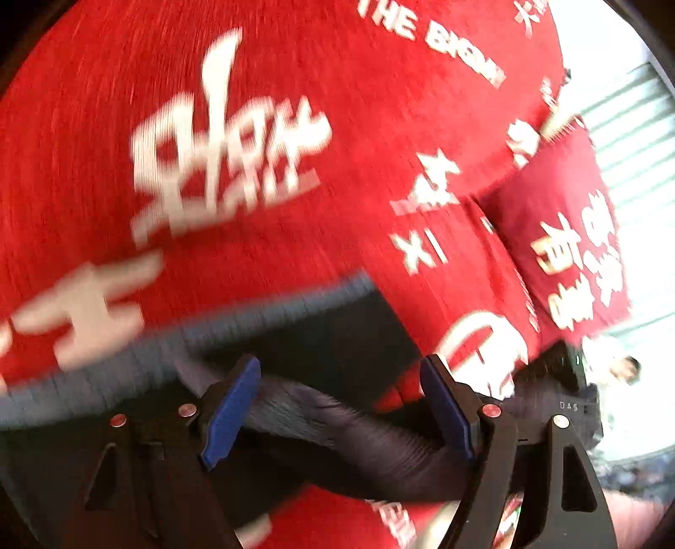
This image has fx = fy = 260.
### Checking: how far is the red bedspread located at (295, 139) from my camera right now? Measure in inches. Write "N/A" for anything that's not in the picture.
roughly 8.2 in

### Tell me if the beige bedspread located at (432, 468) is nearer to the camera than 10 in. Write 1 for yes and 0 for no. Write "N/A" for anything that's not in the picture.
N/A

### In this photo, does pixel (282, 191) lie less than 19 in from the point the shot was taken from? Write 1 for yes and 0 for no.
1

